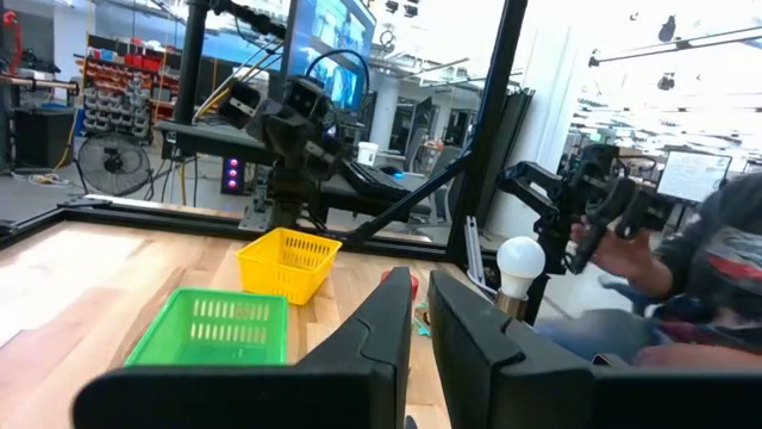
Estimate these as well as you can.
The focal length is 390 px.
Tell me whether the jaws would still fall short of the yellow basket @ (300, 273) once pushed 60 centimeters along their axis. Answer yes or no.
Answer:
no
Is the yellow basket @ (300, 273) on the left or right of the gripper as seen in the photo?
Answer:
left
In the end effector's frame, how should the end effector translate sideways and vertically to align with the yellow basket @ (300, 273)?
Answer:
left: 12.6 centimeters, down: 19.6 centimeters
